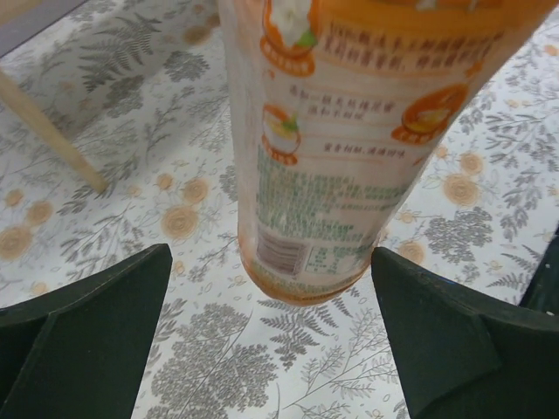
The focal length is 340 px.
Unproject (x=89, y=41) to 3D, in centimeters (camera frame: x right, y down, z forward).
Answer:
(-26.3, -24.6, 48.6)

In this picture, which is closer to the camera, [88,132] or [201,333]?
[201,333]

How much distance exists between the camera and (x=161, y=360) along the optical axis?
32.6 centimetres

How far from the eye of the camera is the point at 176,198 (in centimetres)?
39.1

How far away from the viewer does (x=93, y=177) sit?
0.37 m

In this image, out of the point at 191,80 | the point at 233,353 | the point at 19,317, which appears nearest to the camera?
the point at 19,317

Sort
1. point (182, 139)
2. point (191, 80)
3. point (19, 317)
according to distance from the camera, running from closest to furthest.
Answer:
point (19, 317) < point (182, 139) < point (191, 80)

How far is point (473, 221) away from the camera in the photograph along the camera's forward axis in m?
0.38

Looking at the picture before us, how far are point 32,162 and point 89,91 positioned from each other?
0.12 metres

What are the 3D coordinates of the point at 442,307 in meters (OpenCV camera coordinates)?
(0.046, 0.026, 0.093)

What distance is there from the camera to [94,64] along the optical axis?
1.540 feet

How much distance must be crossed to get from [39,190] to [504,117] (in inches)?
22.97

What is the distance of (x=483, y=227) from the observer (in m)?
0.38

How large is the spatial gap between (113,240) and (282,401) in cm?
23.9

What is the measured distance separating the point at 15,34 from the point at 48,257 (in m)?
0.35

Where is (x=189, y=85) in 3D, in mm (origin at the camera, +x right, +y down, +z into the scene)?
(-112, -170, 456)

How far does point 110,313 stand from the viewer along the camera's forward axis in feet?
0.33

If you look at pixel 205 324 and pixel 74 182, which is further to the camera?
pixel 74 182

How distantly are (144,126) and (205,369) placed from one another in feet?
0.97

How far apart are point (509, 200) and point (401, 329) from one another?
364 mm

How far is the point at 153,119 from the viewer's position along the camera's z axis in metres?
0.43

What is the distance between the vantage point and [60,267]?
1.179 ft

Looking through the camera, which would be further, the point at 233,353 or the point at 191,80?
the point at 191,80
